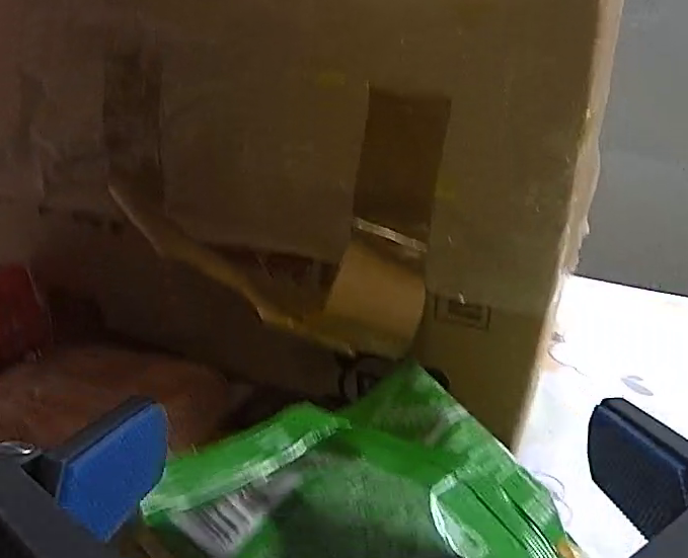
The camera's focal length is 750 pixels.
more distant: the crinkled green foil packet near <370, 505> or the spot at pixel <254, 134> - The spot at pixel <254, 134>
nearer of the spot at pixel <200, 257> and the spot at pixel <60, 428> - The spot at pixel <60, 428>
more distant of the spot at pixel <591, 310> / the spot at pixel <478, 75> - The spot at pixel <591, 310>
